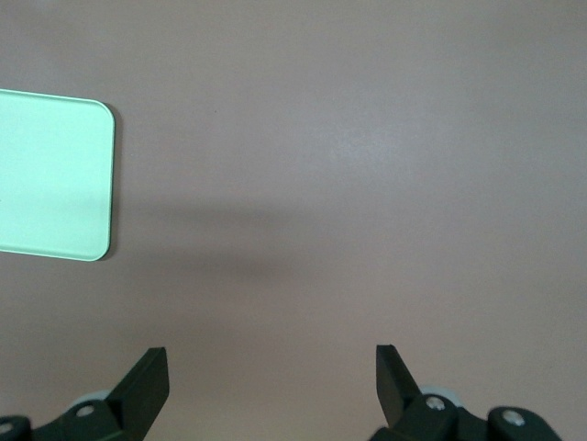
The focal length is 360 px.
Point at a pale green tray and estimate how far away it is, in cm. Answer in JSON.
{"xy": [56, 138], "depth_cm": 57.7}
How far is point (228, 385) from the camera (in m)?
0.638
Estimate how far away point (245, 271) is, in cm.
60.7
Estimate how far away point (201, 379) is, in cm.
63.7
